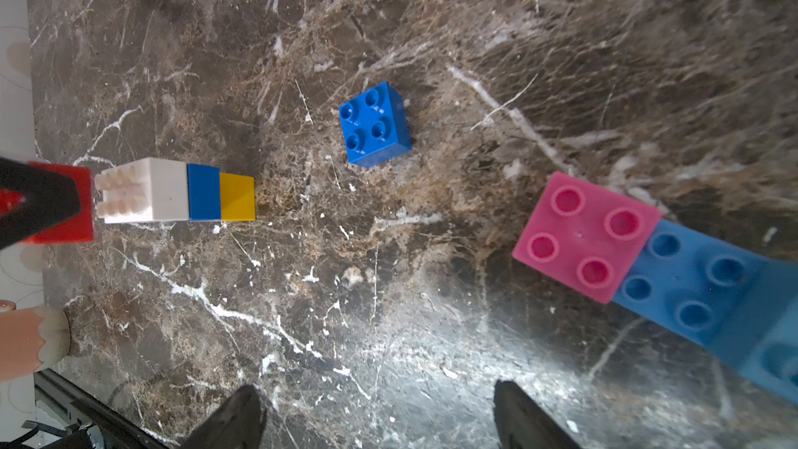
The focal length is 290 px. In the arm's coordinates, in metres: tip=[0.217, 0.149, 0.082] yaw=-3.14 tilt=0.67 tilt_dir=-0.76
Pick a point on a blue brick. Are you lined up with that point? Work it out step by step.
Blue brick: at (691, 275)
Where the gripper would land if lowered vertically: (447, 329)
Error right in the image ≈ 0.089 m
Error up in the image ≈ 0.038 m
Image right, in the arm's axes = (cos(yaw), sin(yaw)) = (cos(-3.14), sin(-3.14)) = (-1.000, -0.002)
Image up, in the arm's axes = (-sin(yaw), cos(yaw)) = (0.002, -1.000)
Move = error right × image right + error up × image up = 0.089 × (-1.000, -0.002) + 0.038 × (0.002, -1.000) = (-0.089, -0.038) m
Target = tip + move = (0.217, 0.149) + (-0.089, -0.038) = (0.128, 0.111) m
Distance to move = √((-0.089)² + (-0.038)²) = 0.097 m
Lined up (within 0.02 m)? 0.097 ≥ 0.02, so no
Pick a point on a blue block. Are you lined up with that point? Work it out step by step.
Blue block: at (374, 126)
Where the gripper would land if lowered vertically: (447, 329)
Error right in the image ≈ -0.032 m
Error up in the image ≈ 0.100 m
Image right, in the arm's axes = (cos(yaw), sin(yaw)) = (cos(-3.14), sin(-3.14)) = (-1.000, -0.002)
Image up, in the arm's axes = (-sin(yaw), cos(yaw)) = (0.002, -1.000)
Move = error right × image right + error up × image up = -0.032 × (-1.000, -0.002) + 0.100 × (0.002, -1.000) = (0.032, -0.100) m
Target = tip + move = (0.217, 0.149) + (0.032, -0.100) = (0.249, 0.049) m
Distance to move = √(0.032² + (-0.100)²) = 0.105 m
Lined up (within 0.02 m)? 0.105 ≥ 0.02, so no
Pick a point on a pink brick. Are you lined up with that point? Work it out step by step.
Pink brick: at (589, 228)
Where the gripper would land if lowered vertically: (447, 329)
Error right in the image ≈ 0.058 m
Error up in the image ≈ 0.052 m
Image right, in the arm's axes = (cos(yaw), sin(yaw)) = (cos(-3.14), sin(-3.14)) = (-1.000, -0.002)
Image up, in the arm's axes = (-sin(yaw), cos(yaw)) = (0.002, -1.000)
Move = error right × image right + error up × image up = 0.058 × (-1.000, -0.002) + 0.052 × (0.002, -1.000) = (-0.058, -0.052) m
Target = tip + move = (0.217, 0.149) + (-0.058, -0.052) = (0.159, 0.097) m
Distance to move = √((-0.058)² + (-0.052)²) = 0.078 m
Lined up (within 0.02 m)? 0.078 ≥ 0.02, so no
